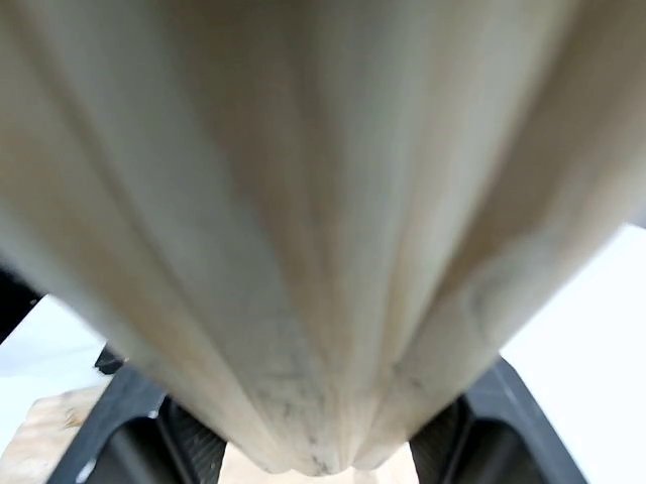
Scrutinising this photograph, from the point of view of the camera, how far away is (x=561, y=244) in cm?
13.1
